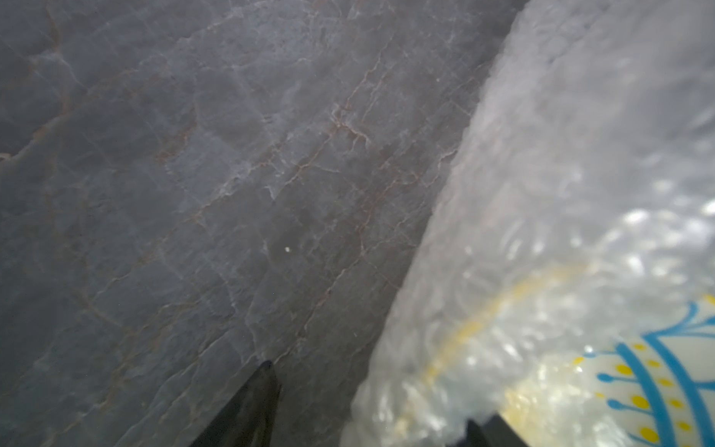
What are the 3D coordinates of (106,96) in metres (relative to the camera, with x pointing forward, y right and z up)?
(0.099, -0.098, 0.047)

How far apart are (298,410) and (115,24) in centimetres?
16.2

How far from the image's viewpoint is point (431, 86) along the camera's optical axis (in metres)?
0.13

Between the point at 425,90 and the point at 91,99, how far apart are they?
0.14m

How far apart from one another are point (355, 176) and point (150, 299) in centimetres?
9.0

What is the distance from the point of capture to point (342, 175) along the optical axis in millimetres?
114

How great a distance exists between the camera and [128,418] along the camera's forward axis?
87 millimetres

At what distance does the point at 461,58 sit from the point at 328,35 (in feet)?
0.23

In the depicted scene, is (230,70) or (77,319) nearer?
(77,319)

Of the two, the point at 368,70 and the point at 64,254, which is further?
the point at 368,70

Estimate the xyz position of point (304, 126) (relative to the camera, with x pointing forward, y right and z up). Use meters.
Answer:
(0.113, -0.024, 0.040)

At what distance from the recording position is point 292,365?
0.10m

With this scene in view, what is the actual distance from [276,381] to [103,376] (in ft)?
0.19

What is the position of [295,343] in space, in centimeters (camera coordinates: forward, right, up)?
(10.0, -2.4, -4.4)

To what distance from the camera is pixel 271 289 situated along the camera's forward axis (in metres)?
0.10

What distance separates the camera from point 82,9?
0.10 metres

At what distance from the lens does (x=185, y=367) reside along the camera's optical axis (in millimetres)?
92

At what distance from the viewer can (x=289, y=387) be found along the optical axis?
0.322 feet

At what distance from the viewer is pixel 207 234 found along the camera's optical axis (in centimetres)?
10.0

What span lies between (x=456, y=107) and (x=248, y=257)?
0.12m
